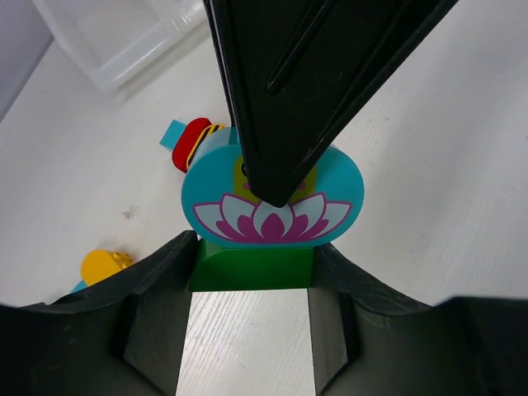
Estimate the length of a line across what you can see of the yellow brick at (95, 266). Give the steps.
True span ~ 4.7 cm
Edges: (80, 274), (123, 252)
Apparent span = sqrt((123 - 80)**2 + (274 - 252)**2) = 48 px
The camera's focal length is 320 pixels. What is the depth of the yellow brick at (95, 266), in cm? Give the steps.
Distance = focal length * true span / apparent span = 320 * 4.7 / 48 = 31.3 cm
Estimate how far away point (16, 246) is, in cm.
39.3
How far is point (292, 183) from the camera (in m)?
0.099
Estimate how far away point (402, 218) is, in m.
0.313
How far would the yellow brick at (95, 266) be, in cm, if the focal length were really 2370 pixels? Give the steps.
Distance = focal length * true span / apparent span = 2370 * 4.7 / 48 = 232.1 cm
